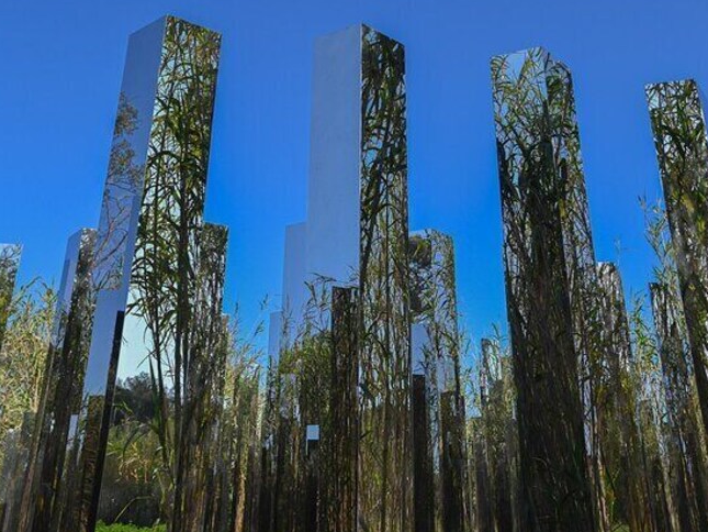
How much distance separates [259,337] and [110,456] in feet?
6.55

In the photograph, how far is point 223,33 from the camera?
6.78 ft

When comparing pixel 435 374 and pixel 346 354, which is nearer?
pixel 346 354

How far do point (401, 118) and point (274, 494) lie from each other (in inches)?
69.3

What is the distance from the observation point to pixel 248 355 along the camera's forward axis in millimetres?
3573

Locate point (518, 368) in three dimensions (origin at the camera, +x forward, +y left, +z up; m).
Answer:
(1.83, -0.48, -0.30)

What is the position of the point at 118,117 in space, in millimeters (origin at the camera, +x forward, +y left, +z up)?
(1846, 686, 432)

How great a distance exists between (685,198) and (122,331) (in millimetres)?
1788

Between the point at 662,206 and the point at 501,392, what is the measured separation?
1.33m

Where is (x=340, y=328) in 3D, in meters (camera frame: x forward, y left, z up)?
(1.80, 0.04, -0.18)

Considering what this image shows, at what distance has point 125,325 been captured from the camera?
5.30 ft

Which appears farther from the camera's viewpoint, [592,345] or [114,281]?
[592,345]

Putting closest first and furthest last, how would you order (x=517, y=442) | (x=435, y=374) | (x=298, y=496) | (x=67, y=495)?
(x=67, y=495)
(x=517, y=442)
(x=298, y=496)
(x=435, y=374)

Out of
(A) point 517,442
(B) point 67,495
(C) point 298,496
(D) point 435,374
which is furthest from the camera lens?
(D) point 435,374

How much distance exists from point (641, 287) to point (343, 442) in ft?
6.50

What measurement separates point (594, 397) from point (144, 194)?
1.46 m

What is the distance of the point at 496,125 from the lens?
2.11 m

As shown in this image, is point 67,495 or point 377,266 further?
point 377,266

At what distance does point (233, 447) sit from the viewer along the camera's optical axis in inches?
136

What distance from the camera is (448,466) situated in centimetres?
295

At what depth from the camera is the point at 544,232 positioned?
76.1 inches

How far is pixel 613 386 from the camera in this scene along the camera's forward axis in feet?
6.80

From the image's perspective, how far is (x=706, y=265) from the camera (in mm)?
1985
